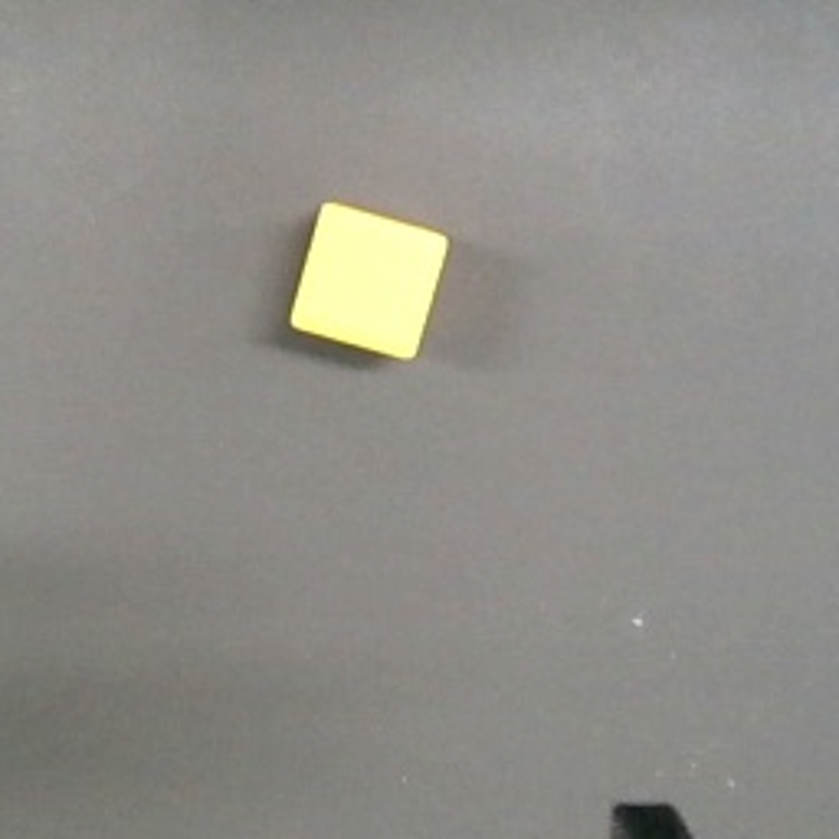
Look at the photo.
the yellow block measured width	5.0 cm.
the yellow block depth from viewpoint	48.4 cm.
